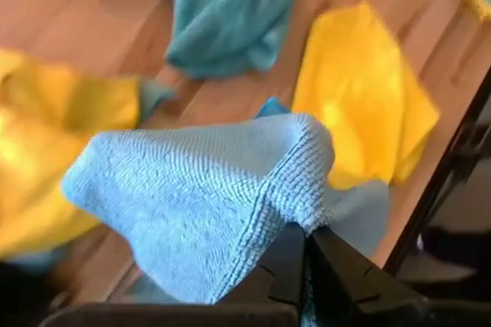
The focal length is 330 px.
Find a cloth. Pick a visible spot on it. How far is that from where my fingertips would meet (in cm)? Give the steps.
Where the fingertips would meet: at (308, 241), depth ≈ 11.0 cm
Cloth: at (229, 31), depth ≈ 34.0 cm
Forward = object depth - fingertip depth = 34.0 - 11.0 = 23.0 cm
Right of the fingertips ≈ -6.0 cm
Down from the fingertips ≈ -17.9 cm
Distance = sqrt(forward^2 + right^2 + down^2) = sqrt(23.0^2 + (-6.0)^2 + (-17.9)^2) = 29.8 cm
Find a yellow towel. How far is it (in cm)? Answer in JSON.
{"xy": [32, 109], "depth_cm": 25.8}
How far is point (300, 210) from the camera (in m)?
0.100
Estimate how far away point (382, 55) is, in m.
0.419
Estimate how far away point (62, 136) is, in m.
0.258
